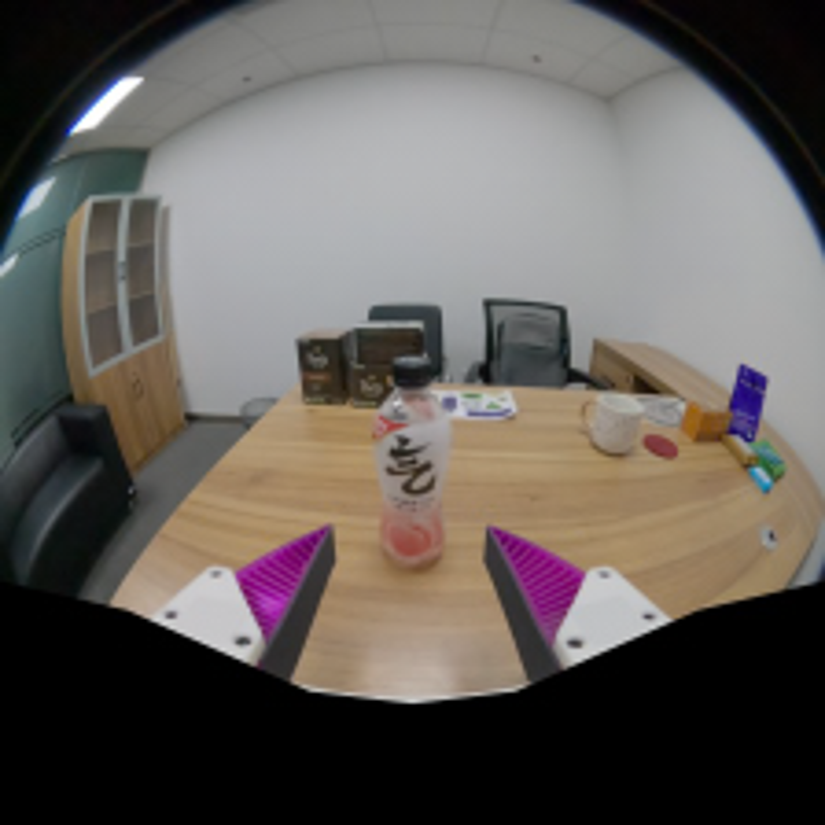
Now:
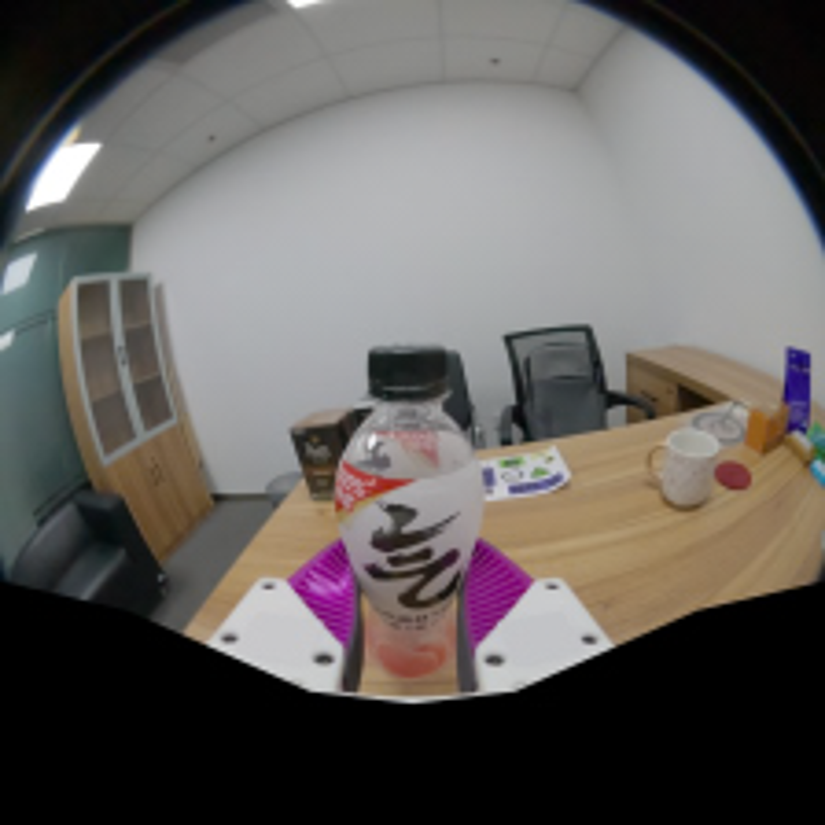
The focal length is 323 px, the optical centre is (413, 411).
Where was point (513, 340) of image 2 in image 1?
[492, 306]
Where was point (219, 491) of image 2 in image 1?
[192, 411]
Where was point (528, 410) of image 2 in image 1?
[494, 368]
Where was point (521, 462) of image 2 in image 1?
[479, 396]
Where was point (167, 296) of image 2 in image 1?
[173, 219]
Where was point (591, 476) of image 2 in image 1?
[535, 417]
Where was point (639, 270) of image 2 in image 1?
[625, 269]
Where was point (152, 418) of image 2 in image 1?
[141, 333]
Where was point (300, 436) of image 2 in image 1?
[304, 345]
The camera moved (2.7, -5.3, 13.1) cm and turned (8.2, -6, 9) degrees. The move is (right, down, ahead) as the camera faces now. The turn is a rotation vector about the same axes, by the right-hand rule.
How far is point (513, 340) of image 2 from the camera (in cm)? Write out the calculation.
In image 1: (492, 306)
Lens distortion: small
Corrected for the turn = (492, 306) rotated by (-8.2, 6, -9) degrees = (511, 339)
Disparity in x = 511 − 513 = -2 px, too small to triangulate
Estimated depth ≈ 128.8 cm
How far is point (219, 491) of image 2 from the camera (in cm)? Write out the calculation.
In image 1: (192, 411)
Lens distortion: too large to triangulate
Estimated depth ≈ 210.2 cm
